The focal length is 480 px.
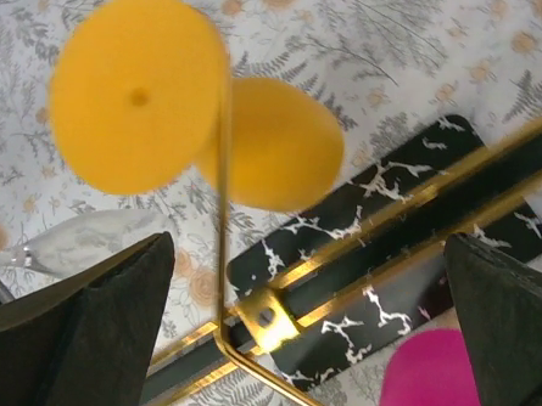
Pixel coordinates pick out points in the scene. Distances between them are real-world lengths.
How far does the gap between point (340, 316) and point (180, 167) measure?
29.7 centimetres

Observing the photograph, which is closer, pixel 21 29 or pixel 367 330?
pixel 367 330

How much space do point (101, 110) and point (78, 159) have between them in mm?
21

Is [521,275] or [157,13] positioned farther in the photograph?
[157,13]

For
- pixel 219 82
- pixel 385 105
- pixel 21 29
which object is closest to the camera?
pixel 219 82

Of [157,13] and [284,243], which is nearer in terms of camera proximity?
[157,13]

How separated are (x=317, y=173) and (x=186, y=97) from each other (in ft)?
0.41

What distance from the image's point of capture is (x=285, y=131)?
0.821ft

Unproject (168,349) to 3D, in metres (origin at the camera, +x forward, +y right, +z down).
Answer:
(0.186, -0.038, 0.055)

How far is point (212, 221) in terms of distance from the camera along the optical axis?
1.622 ft

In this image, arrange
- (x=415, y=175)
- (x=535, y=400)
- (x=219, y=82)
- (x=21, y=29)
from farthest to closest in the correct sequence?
(x=21, y=29), (x=415, y=175), (x=219, y=82), (x=535, y=400)

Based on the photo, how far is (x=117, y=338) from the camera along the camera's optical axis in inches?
4.40

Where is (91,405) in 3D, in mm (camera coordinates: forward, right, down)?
(100, -36, 41)

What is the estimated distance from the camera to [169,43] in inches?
6.81

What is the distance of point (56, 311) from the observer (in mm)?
89

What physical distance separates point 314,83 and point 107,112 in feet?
0.99

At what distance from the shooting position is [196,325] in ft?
1.64

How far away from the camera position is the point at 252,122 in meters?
0.24

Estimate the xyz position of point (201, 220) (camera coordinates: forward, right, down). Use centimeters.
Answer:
(49.9, -7.0, 1.8)

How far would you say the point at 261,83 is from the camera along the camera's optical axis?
0.841ft

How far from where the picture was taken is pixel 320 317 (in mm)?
165

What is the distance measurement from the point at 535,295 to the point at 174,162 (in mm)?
121

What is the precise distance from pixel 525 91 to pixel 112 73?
1.136 feet
